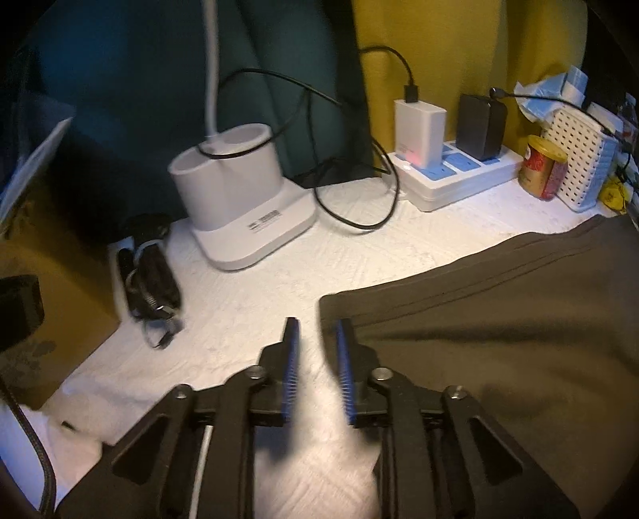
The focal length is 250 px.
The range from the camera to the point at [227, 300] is 0.160 metres.
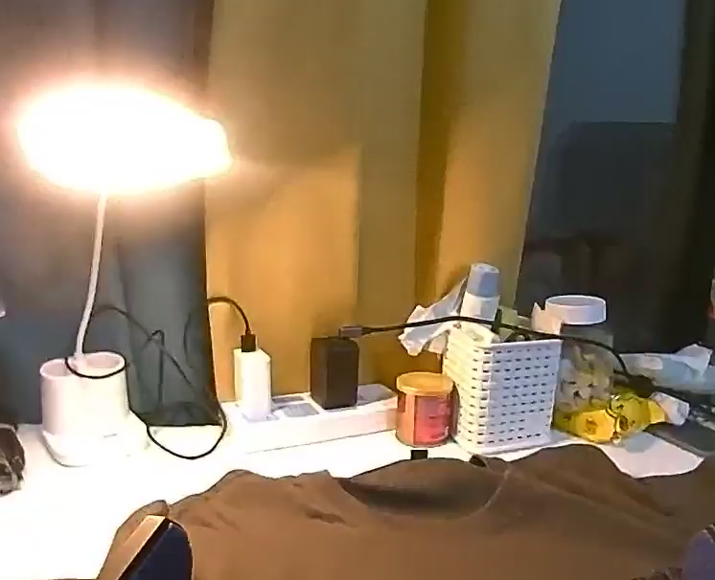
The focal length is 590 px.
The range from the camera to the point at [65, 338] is 0.534 metres.
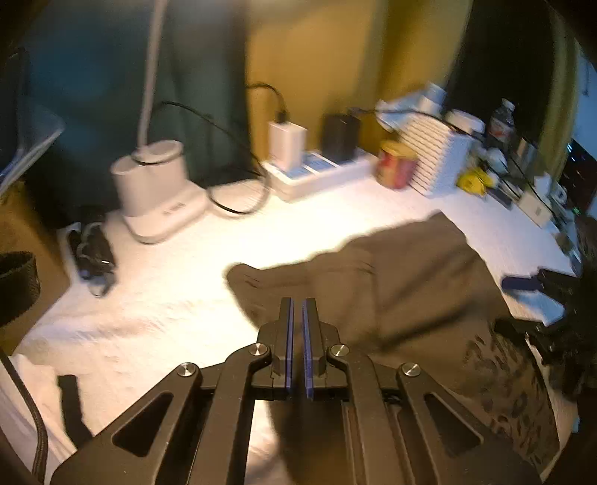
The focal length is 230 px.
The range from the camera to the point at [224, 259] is 0.208 metres.
